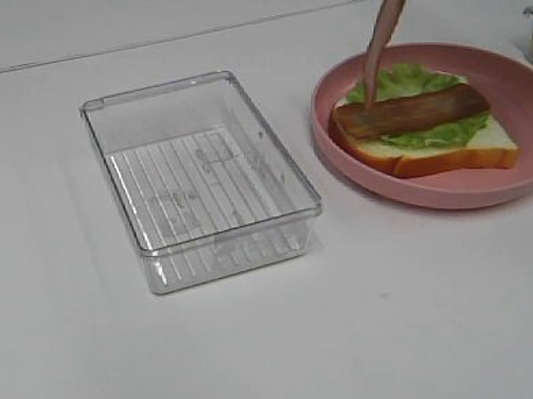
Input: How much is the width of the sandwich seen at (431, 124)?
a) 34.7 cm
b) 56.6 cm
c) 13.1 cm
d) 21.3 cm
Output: c
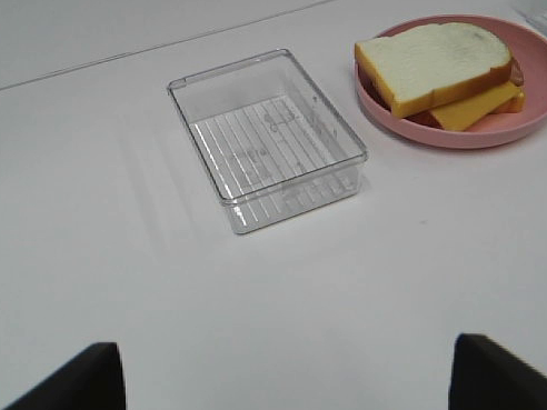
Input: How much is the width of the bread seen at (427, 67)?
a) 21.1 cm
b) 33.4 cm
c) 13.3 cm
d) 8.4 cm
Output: c
